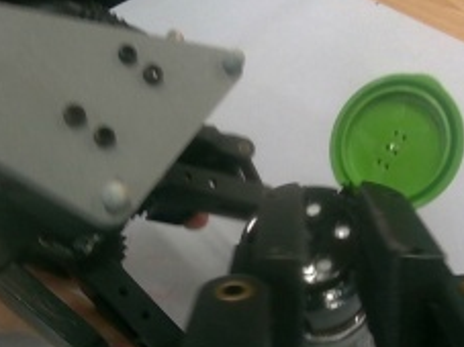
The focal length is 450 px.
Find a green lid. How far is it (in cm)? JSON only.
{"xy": [397, 145], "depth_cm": 12.7}
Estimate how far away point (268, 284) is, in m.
0.08
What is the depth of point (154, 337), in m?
0.14
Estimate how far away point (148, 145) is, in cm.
10.1
